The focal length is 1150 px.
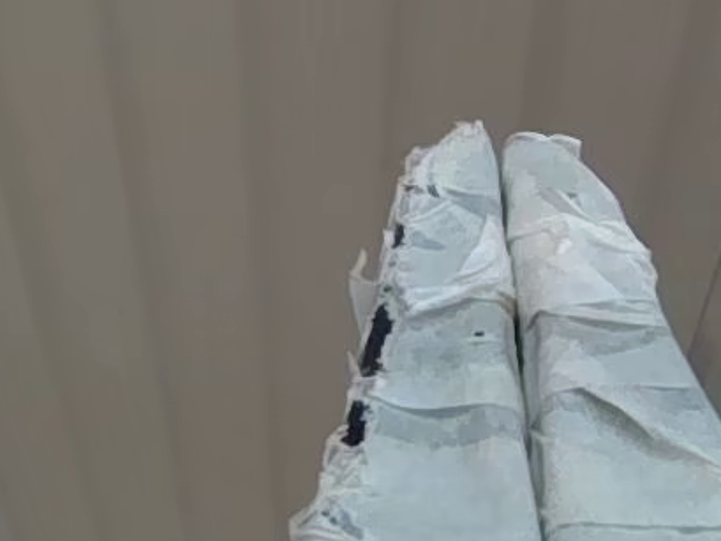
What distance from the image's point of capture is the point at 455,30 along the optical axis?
344 mm

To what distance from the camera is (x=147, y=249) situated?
420 millimetres

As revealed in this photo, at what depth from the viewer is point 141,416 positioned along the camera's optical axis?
19.35 inches

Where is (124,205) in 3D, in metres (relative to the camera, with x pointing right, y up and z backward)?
(-0.082, 0.023, -0.406)

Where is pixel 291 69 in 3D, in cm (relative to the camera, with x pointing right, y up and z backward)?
(-2.1, 6.3, -35.9)

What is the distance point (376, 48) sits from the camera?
1.152 feet

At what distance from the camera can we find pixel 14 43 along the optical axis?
363 millimetres

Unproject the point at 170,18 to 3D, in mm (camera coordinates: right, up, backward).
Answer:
(-57, 77, -351)

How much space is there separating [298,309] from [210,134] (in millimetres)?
85

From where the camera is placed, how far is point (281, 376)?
1.524ft

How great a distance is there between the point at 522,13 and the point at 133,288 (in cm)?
18.5

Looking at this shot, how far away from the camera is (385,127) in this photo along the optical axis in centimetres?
37.1

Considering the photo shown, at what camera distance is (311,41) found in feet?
1.152

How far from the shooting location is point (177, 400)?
0.481 metres
